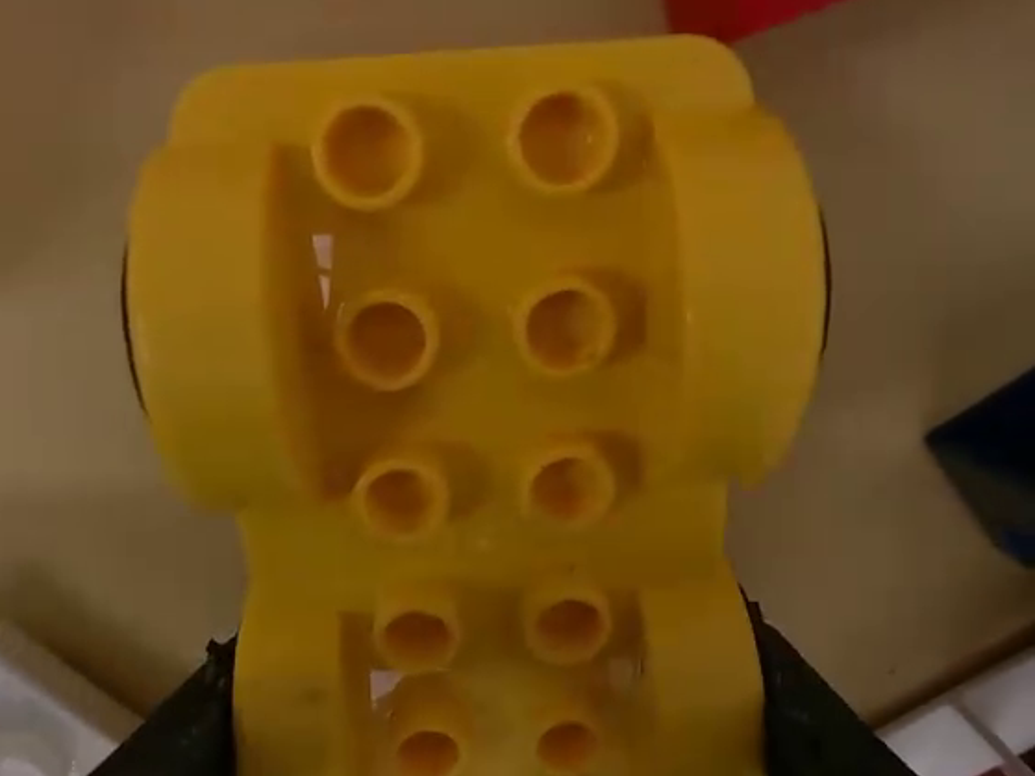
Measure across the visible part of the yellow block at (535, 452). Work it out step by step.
Real size: about 5.2 cm
Endpoints: (175, 477), (790, 435)
Size in pixels = sqrt((790 - 175)^2 + (477 - 435)^2) = 616 px
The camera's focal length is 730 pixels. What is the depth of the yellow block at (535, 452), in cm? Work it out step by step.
Distance = focal length * real size / size in pixels = 730 * 5.2 / 616 = 6.2 cm
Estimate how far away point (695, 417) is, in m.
0.059
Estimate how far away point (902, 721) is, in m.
0.106
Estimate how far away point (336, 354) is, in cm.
6.4
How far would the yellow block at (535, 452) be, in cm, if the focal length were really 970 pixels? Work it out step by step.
Distance = focal length * real size / size in pixels = 970 * 5.2 / 616 = 8.2 cm
